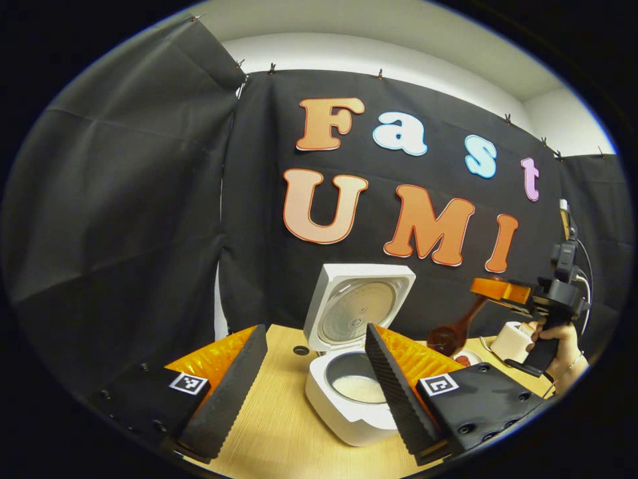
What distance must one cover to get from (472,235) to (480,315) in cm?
45.8

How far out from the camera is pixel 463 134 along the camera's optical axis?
2.267 ft

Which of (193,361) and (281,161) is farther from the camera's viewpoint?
(281,161)

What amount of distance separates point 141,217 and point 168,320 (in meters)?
0.43

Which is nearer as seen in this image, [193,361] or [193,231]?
[193,361]

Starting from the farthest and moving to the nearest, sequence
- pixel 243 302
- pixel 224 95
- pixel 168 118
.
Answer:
pixel 243 302
pixel 224 95
pixel 168 118

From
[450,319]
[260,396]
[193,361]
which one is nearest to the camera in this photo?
[193,361]

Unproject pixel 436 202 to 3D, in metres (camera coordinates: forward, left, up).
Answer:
(0.748, -0.470, 0.168)

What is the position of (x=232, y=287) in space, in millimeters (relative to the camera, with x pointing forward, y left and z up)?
(932, 413, -257)

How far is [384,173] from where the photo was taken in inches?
30.26

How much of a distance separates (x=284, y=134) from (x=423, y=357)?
947 mm

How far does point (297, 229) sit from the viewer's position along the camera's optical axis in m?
0.85

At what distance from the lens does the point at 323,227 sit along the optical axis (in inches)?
32.78

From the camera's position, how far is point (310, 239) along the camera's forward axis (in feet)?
2.79

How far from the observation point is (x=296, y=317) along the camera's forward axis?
0.94m

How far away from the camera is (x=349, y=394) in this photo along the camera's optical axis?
0.41m

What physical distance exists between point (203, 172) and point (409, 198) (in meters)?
0.81

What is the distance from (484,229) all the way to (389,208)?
0.47m

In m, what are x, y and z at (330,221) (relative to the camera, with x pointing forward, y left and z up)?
(0.824, -0.046, 0.081)

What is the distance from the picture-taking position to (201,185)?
2.323 ft

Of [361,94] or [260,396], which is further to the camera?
[361,94]

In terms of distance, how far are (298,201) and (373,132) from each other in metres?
0.46

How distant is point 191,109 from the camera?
0.52m
